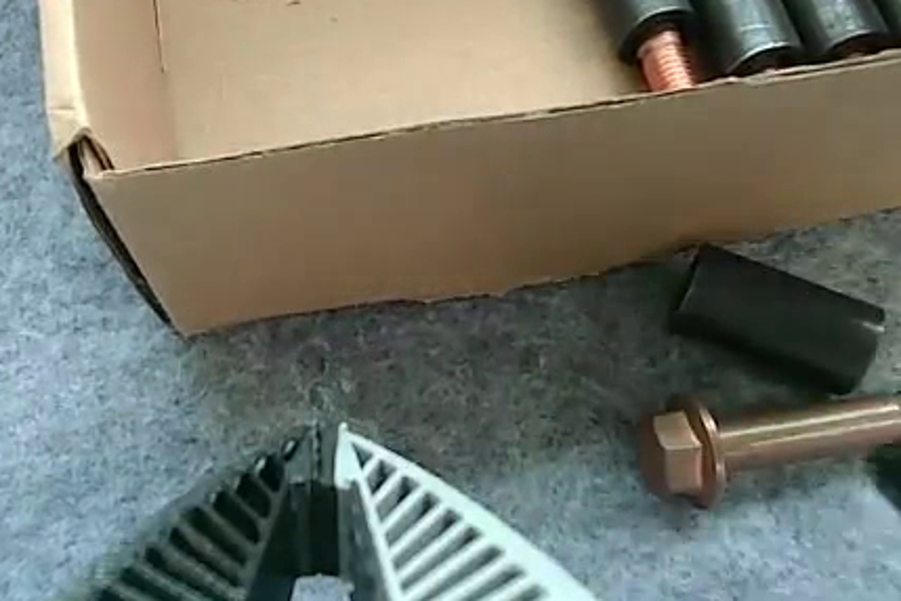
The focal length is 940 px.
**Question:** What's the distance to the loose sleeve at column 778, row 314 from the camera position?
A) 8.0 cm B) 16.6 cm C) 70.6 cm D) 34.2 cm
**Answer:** B)

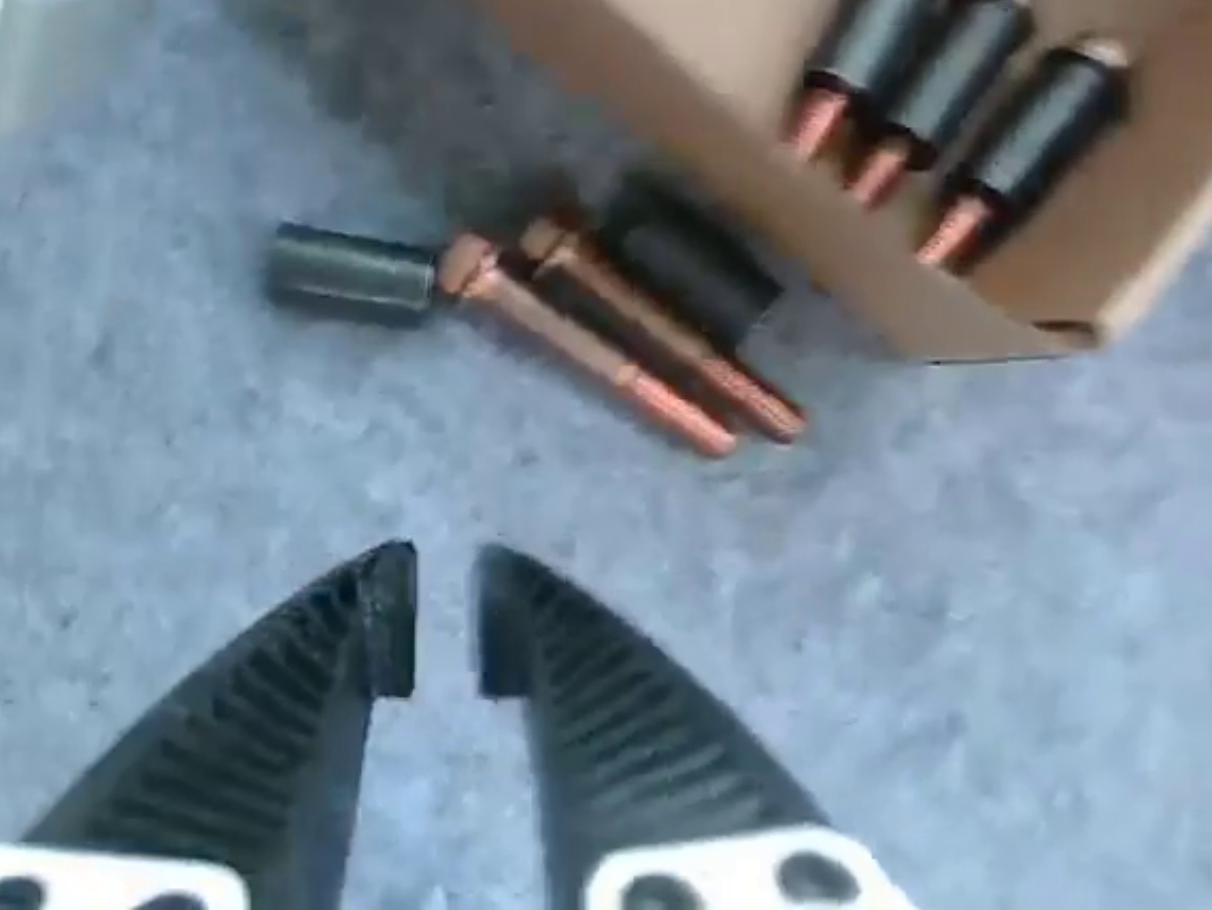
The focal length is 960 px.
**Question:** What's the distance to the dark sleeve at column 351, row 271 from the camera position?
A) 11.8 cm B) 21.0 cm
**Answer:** B)

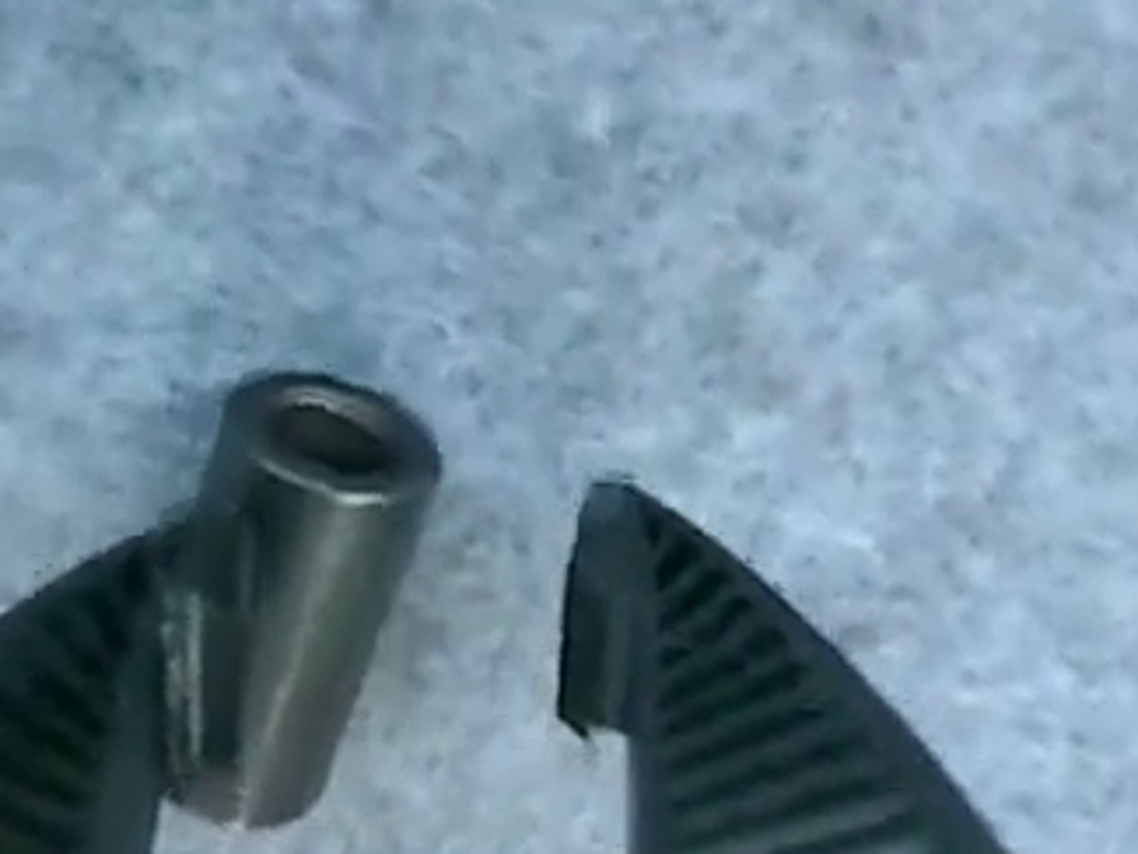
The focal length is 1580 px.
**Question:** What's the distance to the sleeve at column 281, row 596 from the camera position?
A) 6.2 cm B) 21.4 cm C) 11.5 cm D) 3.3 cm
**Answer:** C)

